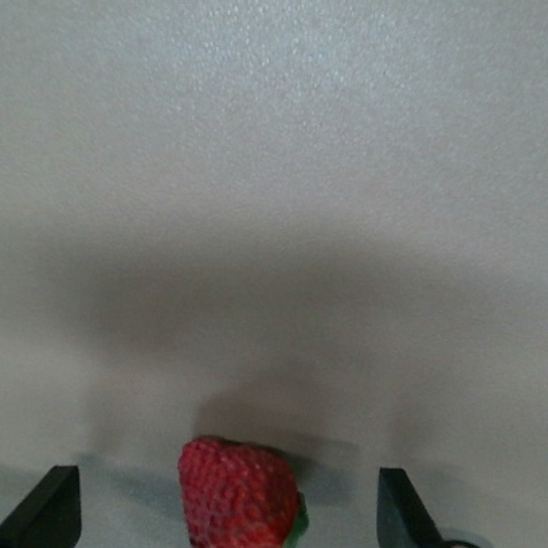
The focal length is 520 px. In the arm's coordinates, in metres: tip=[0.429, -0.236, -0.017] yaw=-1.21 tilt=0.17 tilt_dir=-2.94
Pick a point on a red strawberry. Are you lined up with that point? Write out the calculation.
Red strawberry: at (238, 486)
Spot straight below the gripper: (229, 480)
Offset right in the image ≈ 0.005 m
Offset up in the image ≈ 0.017 m
Image right, in the arm's axes = (cos(yaw), sin(yaw)) = (cos(-1.21), sin(-1.21)) = (0.353, -0.936)
Image up, in the arm's axes = (-sin(yaw), cos(yaw)) = (0.936, 0.353)
Move = offset right × image right + offset up × image up = 0.005 × (0.353, -0.936) + 0.017 × (0.936, 0.353) = (0.018, 0.001) m
Target = tip + move = (0.429, -0.236) + (0.018, 0.001) = (0.447, -0.235) m
Length of the move = √(0.018² + 0.001²) = 0.018 m
Lined up (within 0.02 m)? 0.018 < 0.02, so yes
